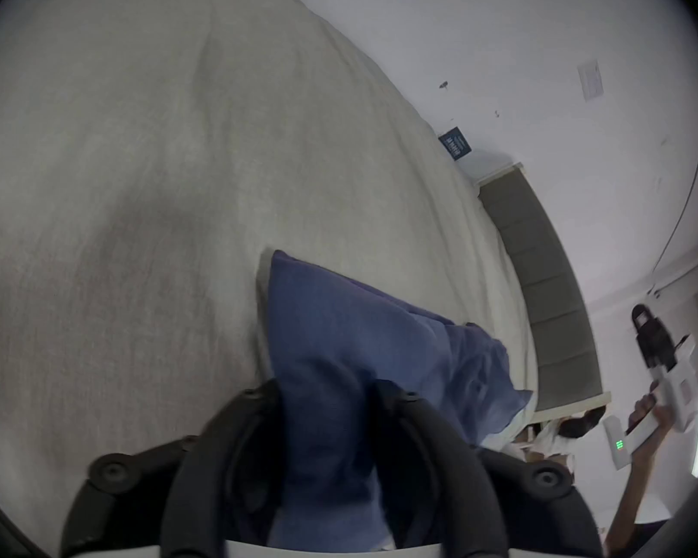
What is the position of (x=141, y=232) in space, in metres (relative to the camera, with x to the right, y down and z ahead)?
(-0.098, -0.022, 0.087)

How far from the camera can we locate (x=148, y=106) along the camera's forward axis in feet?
0.31

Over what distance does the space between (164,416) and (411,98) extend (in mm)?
1218

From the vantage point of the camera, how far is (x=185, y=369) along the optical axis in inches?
3.44

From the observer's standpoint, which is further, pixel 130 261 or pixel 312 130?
pixel 312 130

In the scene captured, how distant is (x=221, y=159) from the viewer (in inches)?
5.25

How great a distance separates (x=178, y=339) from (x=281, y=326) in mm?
48

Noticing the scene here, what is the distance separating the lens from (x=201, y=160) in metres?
0.12

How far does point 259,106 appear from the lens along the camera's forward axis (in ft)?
0.56

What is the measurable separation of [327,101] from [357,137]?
6.6 centimetres

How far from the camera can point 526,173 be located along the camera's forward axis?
1157 mm

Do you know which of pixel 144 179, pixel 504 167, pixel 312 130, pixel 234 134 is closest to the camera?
pixel 144 179

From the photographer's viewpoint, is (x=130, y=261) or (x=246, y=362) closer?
(x=130, y=261)

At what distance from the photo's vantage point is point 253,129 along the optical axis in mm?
161

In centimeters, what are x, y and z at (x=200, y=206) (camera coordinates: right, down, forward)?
(-8.2, -4.0, 11.6)

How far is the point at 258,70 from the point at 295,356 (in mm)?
274

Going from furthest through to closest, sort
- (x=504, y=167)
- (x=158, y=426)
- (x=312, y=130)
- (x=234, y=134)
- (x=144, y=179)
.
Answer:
(x=504, y=167) → (x=312, y=130) → (x=234, y=134) → (x=144, y=179) → (x=158, y=426)

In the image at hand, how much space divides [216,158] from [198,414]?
14.7 centimetres

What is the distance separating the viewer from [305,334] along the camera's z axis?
109 mm

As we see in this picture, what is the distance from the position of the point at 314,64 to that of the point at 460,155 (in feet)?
3.59

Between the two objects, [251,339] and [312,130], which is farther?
[312,130]

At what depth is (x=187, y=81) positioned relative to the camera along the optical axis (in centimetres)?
11.8

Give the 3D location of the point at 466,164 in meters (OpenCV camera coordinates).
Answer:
(0.657, -0.625, 1.164)
